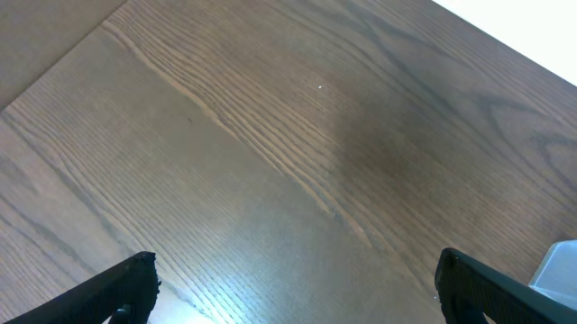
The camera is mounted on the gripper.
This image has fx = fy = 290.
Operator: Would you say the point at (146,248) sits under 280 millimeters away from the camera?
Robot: Nope.
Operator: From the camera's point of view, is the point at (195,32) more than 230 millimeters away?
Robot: Yep.
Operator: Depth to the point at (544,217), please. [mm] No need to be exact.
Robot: 362 millimeters.
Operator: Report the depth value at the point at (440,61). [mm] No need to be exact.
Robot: 418 millimeters.
